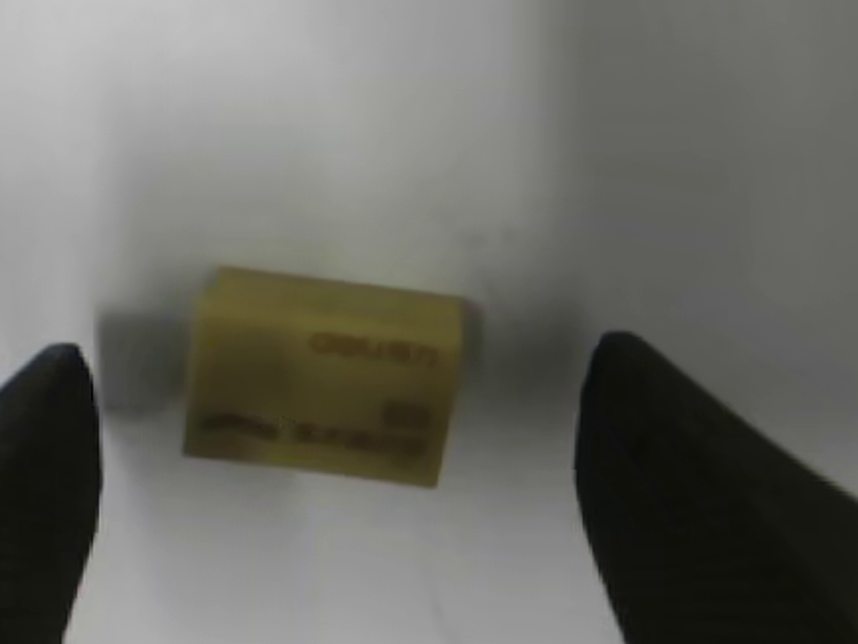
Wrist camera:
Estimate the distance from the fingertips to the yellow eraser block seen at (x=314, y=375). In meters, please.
0.014 m
